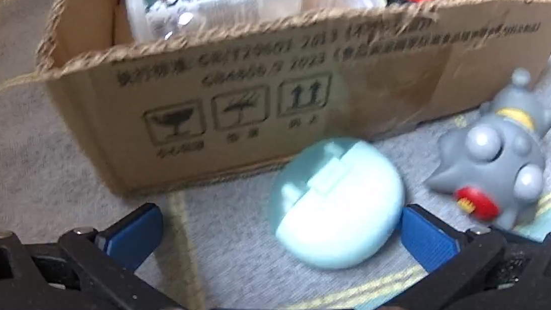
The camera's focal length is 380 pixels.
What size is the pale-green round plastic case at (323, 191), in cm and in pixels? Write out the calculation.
Physical size ~ 5.1 cm
Endpoints: (292, 160), (380, 247)
Size in the image = sqrt((380 - 292)**2 + (247 - 160)**2) = 124 px
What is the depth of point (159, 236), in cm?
13.7
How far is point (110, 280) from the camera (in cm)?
7.2
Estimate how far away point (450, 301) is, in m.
0.06
